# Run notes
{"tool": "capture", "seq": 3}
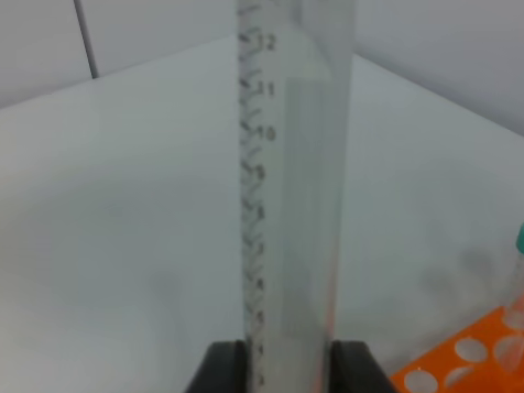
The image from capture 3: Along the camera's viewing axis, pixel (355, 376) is ten centimetres out.
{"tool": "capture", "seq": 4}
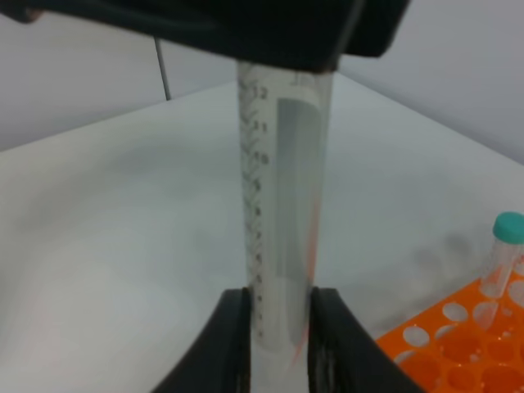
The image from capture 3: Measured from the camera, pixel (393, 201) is fifty-four centimetres away.
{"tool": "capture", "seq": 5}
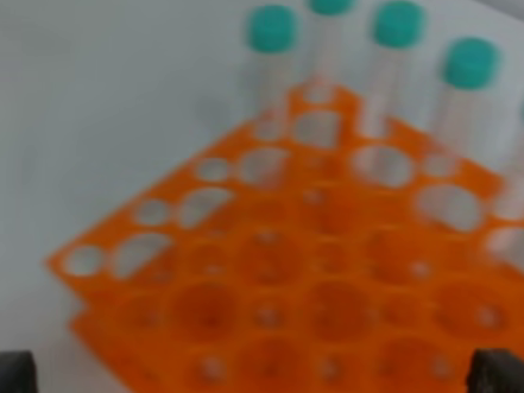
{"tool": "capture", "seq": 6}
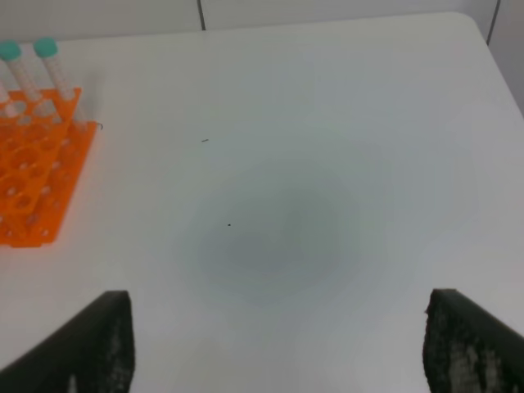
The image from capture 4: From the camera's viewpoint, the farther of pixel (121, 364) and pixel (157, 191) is pixel (157, 191).
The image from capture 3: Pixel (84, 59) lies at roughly seventy centimetres from the camera.
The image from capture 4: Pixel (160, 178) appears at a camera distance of fifty-six centimetres.
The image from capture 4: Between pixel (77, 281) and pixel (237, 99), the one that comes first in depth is pixel (77, 281).
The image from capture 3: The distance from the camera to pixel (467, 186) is fifty-five centimetres.
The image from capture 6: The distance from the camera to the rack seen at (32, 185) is forty-five centimetres.
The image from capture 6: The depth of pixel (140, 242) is forty-seven centimetres.
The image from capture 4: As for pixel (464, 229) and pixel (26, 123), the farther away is pixel (26, 123).
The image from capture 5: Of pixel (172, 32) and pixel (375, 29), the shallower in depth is pixel (375, 29).
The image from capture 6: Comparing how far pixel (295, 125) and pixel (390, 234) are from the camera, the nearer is pixel (390, 234).
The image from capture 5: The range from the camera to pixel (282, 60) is thirty-one centimetres.
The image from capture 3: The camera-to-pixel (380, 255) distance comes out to forty-nine centimetres.
